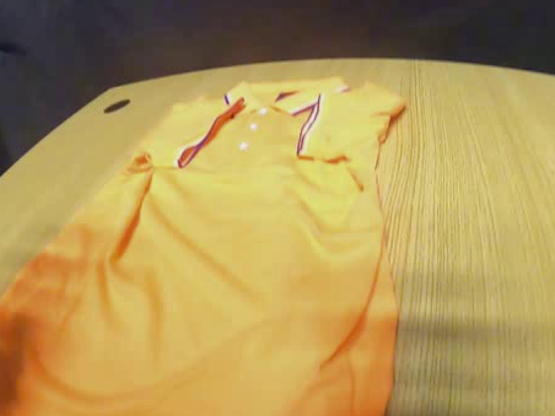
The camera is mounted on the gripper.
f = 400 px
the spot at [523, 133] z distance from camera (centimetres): 36.5
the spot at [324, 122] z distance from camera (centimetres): 40.9
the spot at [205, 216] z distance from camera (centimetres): 30.8
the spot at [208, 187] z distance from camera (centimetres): 34.4
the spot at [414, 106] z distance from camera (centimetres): 44.2
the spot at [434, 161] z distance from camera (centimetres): 33.6
